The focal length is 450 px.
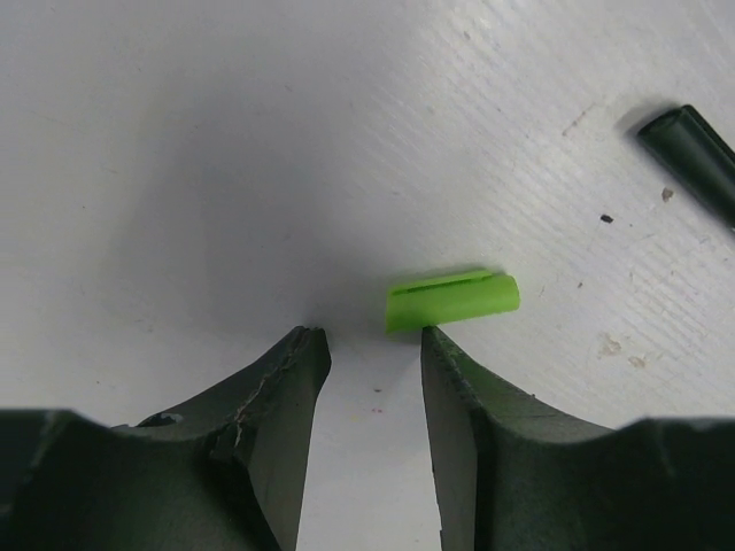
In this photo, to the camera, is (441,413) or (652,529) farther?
(441,413)

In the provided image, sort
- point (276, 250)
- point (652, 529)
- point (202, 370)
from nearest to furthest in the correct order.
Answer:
point (652, 529) → point (276, 250) → point (202, 370)

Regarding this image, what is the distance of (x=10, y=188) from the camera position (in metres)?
0.13

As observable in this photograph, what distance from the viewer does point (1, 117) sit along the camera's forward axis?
0.12 metres

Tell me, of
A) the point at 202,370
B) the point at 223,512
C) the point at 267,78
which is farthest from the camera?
the point at 202,370

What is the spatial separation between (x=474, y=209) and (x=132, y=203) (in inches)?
3.94

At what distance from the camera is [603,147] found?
0.402 ft

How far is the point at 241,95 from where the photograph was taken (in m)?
0.12

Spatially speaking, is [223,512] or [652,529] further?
[223,512]

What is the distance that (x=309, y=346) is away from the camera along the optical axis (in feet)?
0.42

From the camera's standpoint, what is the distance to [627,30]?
0.11m

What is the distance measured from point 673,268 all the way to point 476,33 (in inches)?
3.68

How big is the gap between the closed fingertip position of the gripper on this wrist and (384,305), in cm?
1.2

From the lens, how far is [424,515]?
0.633 feet

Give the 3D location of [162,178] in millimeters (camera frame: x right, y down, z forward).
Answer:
(-59, -29, 128)

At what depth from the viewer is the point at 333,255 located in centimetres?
13.8

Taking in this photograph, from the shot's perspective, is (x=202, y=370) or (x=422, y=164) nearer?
(x=422, y=164)

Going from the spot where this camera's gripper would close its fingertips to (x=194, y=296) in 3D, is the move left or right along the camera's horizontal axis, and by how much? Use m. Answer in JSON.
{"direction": "left", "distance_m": 0.056}

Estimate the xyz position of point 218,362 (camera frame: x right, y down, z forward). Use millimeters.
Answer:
(-52, 29, 157)

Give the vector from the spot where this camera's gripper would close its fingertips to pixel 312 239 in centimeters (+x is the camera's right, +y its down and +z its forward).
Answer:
(-1.7, -3.0, -1.4)

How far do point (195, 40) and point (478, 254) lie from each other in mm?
96

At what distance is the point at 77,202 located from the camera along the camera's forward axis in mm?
131

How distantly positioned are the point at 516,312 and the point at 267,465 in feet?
0.32

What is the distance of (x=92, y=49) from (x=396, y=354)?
0.12m

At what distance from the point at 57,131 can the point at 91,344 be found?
0.07m

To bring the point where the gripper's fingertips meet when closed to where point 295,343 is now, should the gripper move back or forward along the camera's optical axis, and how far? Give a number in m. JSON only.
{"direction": "back", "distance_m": 0.027}

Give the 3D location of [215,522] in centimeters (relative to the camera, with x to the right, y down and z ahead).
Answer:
(-2.1, 3.3, 6.1)
